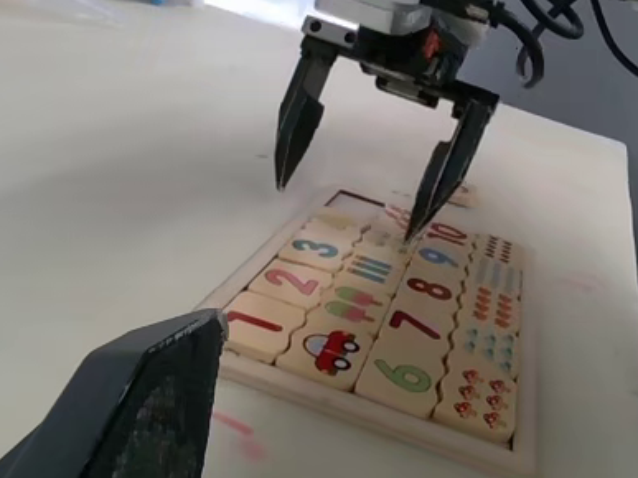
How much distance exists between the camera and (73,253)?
262 mm

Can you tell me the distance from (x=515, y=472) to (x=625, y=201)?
0.400 m

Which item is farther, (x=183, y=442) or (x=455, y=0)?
(x=455, y=0)

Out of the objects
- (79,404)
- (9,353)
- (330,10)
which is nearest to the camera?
(79,404)

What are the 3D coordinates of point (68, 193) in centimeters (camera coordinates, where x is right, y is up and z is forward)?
(-11.3, 2.0, 30.7)

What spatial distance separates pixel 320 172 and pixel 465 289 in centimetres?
14.4

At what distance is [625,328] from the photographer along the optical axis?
0.321 meters

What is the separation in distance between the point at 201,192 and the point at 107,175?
46mm

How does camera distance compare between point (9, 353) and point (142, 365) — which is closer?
point (142, 365)

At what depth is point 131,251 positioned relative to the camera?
27.4 centimetres

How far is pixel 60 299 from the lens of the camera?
233 millimetres

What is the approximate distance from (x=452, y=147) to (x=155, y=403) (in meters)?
0.283

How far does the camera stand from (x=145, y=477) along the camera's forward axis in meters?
0.071

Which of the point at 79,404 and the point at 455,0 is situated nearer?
the point at 79,404

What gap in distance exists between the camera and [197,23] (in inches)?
30.48

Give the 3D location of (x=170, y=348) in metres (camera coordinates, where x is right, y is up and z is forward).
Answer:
(-0.018, -0.013, 0.081)

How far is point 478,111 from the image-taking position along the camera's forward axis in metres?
0.328

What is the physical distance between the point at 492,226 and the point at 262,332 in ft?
0.717

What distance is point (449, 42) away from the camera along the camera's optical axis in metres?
0.313

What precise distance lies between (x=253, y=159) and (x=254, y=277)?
0.147 metres

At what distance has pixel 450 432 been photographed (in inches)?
8.40

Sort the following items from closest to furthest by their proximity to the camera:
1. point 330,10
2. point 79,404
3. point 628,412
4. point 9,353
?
point 79,404 < point 9,353 < point 628,412 < point 330,10

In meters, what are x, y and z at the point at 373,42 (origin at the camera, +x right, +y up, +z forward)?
(0.027, 0.095, 0.316)
